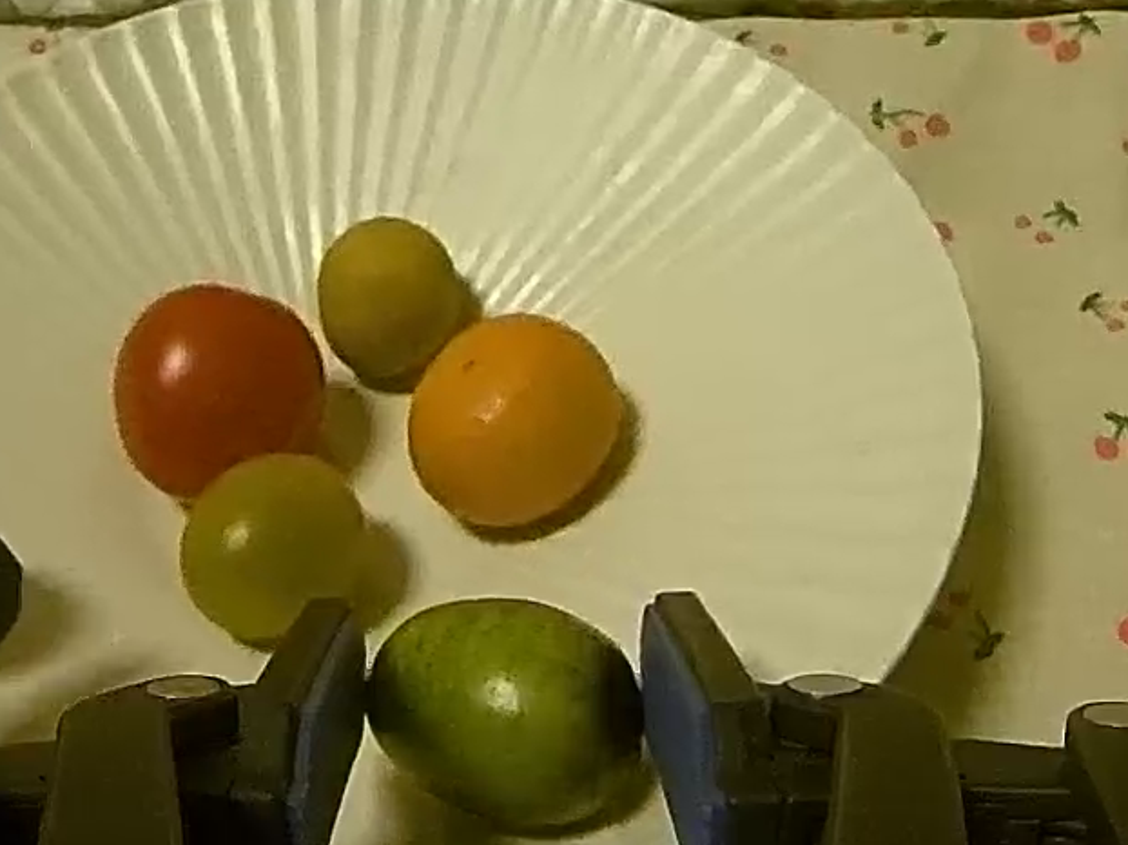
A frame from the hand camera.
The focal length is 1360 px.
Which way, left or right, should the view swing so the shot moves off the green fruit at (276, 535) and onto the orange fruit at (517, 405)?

Right.

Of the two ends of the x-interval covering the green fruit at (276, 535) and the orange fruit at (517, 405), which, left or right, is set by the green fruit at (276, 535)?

Left.

